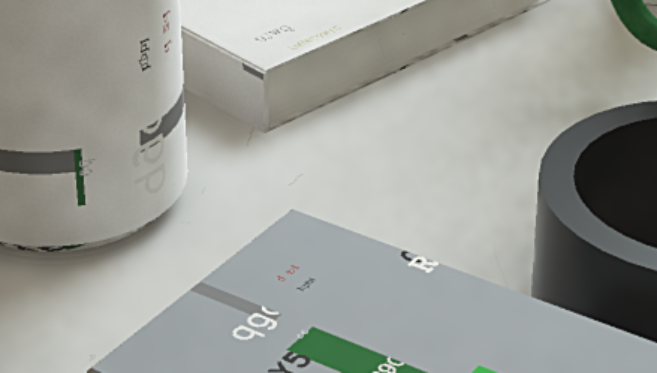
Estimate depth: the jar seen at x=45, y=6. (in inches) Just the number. 21.5
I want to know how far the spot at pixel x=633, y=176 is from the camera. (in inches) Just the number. 22.8
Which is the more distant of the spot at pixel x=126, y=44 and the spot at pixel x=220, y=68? spot at pixel x=220, y=68
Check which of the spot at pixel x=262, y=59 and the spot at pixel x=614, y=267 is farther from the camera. spot at pixel x=262, y=59
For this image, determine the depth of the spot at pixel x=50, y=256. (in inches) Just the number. 23.4
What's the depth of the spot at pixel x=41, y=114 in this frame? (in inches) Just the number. 22.2
